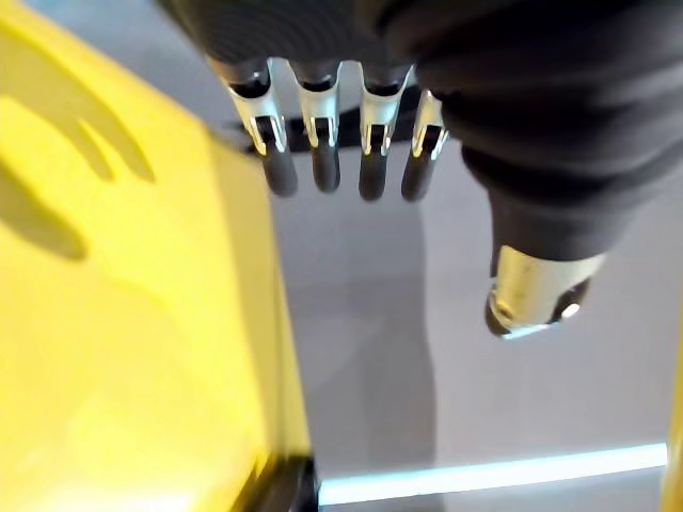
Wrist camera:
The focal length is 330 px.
point (572,276) distance from viewpoint - 6.5cm
point (58,97) distance from viewpoint - 14.1cm
point (382,48) distance from viewpoint - 5.1cm
point (120,379) distance from viewpoint - 16.4cm
